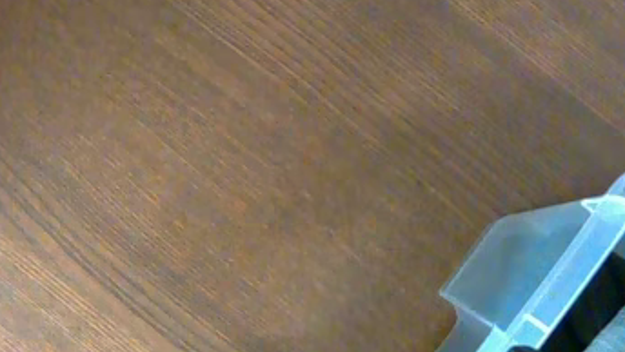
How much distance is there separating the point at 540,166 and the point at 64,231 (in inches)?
11.43

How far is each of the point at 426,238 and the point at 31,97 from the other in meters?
0.254

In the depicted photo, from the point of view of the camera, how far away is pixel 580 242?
24.3 centimetres

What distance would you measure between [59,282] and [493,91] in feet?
0.943

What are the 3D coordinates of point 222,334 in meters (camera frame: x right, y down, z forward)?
(-0.054, 0.094, 0.347)

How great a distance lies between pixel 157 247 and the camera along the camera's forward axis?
1.128 feet

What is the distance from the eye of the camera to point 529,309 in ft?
0.782

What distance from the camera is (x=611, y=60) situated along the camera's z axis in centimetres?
39.3

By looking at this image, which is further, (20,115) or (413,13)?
(413,13)

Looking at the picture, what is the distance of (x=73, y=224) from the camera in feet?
1.106

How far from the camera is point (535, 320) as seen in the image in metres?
0.237

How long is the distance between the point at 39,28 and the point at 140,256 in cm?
15.4

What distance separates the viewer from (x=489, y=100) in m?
0.380

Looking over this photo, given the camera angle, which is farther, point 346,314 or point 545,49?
point 545,49

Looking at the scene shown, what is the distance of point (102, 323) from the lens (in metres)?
0.336

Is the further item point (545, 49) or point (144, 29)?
point (545, 49)

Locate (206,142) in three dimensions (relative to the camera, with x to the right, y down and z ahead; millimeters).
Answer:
(-65, -20, 352)

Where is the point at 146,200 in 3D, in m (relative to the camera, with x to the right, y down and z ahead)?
(-0.100, 0.015, 0.345)

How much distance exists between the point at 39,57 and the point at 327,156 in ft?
0.614

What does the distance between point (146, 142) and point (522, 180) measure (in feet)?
0.750

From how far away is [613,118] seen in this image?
391 mm
